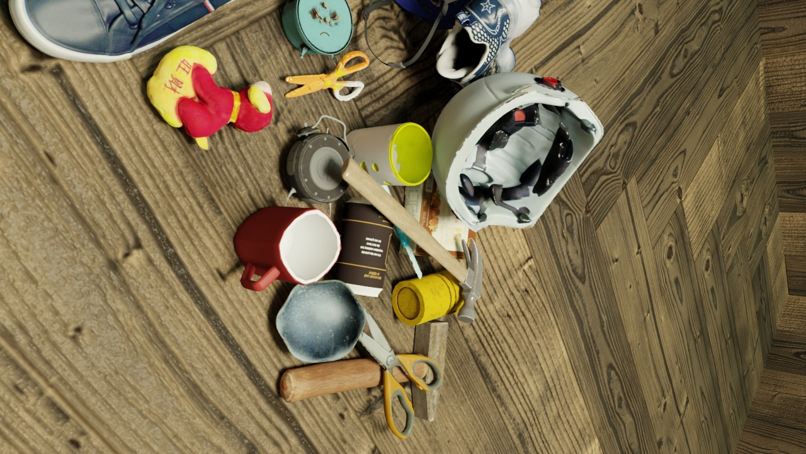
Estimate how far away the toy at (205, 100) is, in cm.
63.7
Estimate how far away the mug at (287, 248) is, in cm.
68.3
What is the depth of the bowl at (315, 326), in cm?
75.0
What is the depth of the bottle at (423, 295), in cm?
92.5
